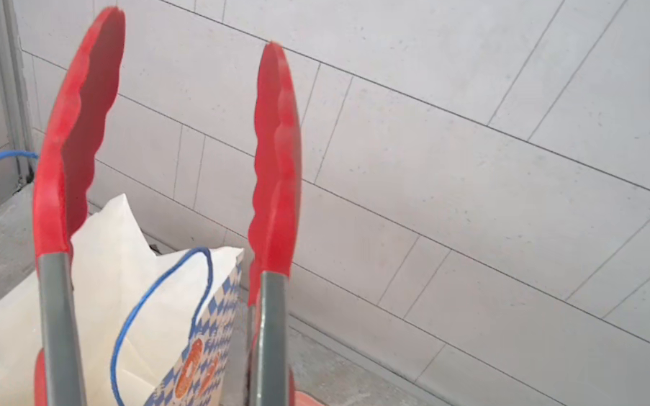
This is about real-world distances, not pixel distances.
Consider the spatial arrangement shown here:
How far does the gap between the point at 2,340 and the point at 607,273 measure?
57.8 centimetres

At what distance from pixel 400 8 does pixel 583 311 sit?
1.159ft

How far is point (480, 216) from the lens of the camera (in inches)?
23.81

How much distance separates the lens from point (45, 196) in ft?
0.334

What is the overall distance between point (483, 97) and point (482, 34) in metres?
0.052

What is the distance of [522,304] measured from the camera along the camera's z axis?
636mm

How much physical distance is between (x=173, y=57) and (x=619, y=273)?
0.531m

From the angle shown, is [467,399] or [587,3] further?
[467,399]

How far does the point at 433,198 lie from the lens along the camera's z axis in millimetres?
613

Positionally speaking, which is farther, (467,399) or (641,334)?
(467,399)

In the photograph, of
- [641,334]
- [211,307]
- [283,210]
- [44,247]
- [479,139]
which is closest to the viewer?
[44,247]

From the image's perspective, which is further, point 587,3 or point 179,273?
point 587,3

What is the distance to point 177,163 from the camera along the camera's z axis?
711 millimetres

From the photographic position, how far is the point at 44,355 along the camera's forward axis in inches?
3.30

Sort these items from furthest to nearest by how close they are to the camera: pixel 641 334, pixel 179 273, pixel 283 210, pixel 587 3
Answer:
pixel 641 334, pixel 587 3, pixel 179 273, pixel 283 210

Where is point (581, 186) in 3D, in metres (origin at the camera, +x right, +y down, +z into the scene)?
(0.224, -0.004, 0.563)

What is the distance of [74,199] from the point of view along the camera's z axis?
0.369 feet

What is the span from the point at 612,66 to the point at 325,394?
416mm

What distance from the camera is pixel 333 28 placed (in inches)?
22.24

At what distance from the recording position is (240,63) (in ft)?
2.007

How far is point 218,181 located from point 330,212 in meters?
0.165

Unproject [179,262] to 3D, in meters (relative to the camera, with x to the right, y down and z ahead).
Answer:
(-0.124, 0.046, 0.407)

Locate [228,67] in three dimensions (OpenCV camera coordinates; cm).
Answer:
(-12.1, -14.9, 61.9)
